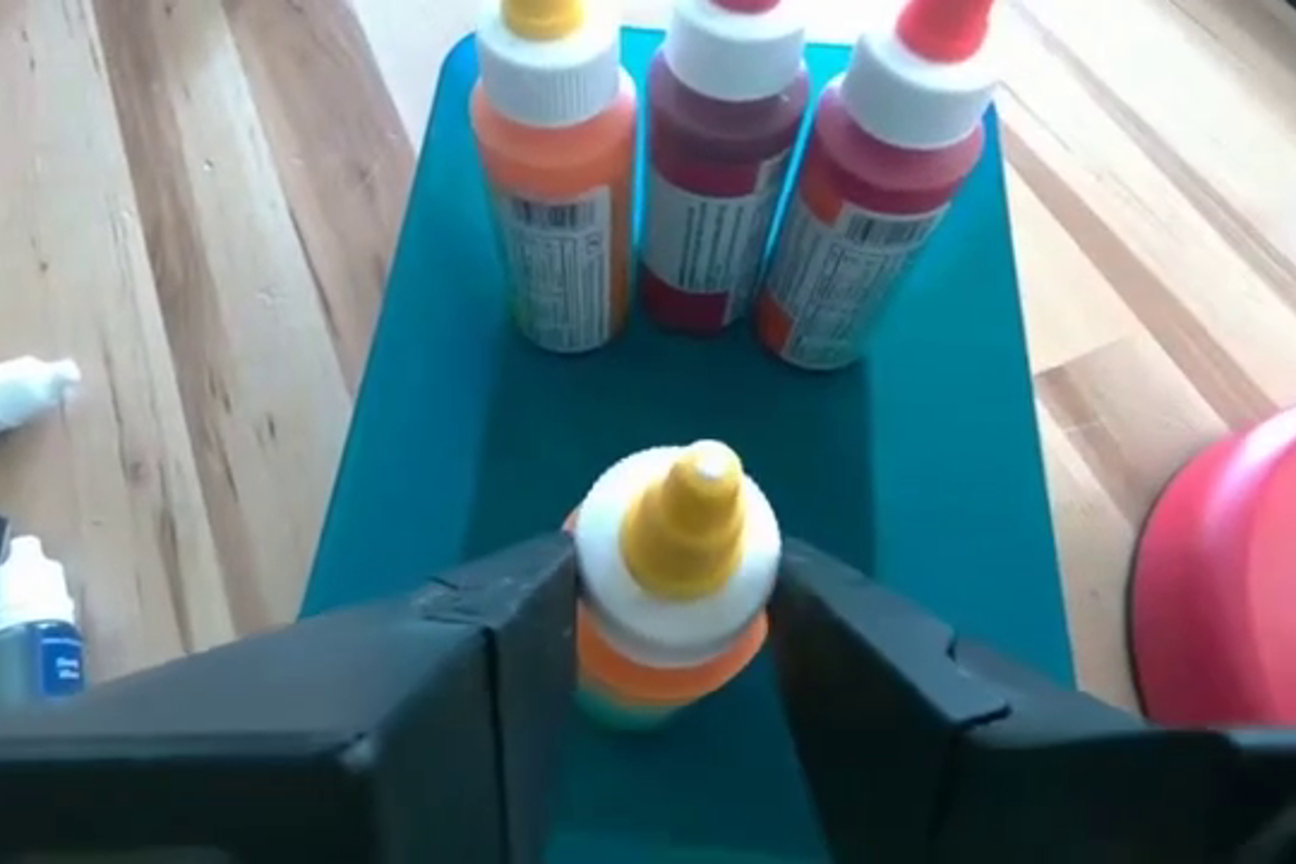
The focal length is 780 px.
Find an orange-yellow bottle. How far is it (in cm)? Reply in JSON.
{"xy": [553, 99], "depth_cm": 13.5}
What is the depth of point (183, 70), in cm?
27.1
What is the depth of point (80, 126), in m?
0.26
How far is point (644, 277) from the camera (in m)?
0.21
